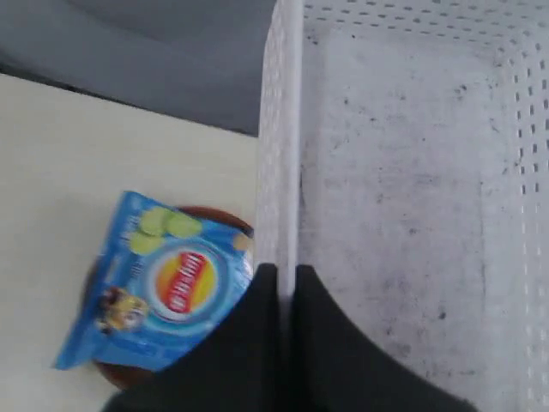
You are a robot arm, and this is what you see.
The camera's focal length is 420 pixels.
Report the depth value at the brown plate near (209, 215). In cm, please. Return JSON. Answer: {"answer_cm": 35.5}
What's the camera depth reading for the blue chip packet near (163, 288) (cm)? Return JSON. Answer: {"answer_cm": 28.9}
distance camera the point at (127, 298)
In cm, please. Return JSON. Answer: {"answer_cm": 28.2}
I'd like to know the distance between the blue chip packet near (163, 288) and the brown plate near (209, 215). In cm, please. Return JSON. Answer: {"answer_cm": 8.3}
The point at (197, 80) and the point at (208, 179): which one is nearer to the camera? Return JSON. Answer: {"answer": "point at (208, 179)"}
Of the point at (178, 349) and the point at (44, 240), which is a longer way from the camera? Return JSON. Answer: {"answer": "point at (44, 240)"}
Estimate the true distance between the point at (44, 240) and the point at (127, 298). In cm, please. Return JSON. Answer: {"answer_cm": 9.8}
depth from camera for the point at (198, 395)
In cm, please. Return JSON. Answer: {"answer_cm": 5.6}
